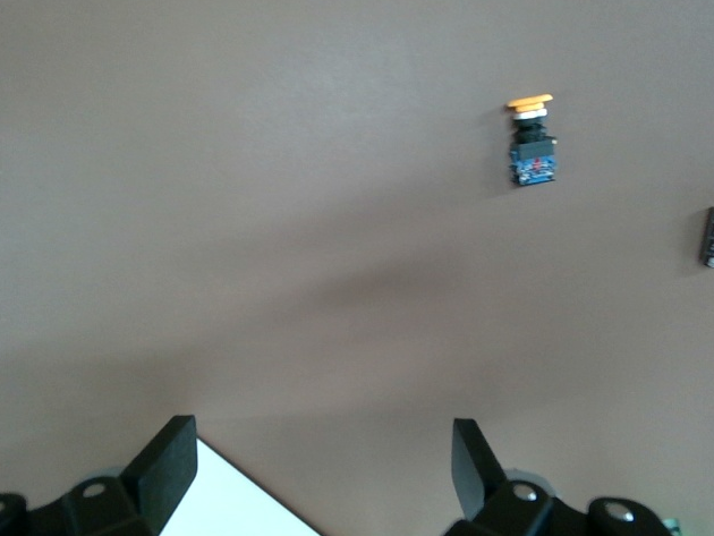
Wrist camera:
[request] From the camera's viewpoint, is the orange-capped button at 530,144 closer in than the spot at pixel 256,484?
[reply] Yes.
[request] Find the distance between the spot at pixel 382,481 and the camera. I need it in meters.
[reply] 0.546 meters.
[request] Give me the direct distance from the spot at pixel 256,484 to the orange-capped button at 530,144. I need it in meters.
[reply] 0.503 meters.
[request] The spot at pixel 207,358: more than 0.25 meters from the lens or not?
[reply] Yes.
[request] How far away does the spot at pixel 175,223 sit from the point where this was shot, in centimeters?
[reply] 46.1 centimeters.
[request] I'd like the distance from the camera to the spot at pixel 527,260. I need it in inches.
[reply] 18.4 inches.
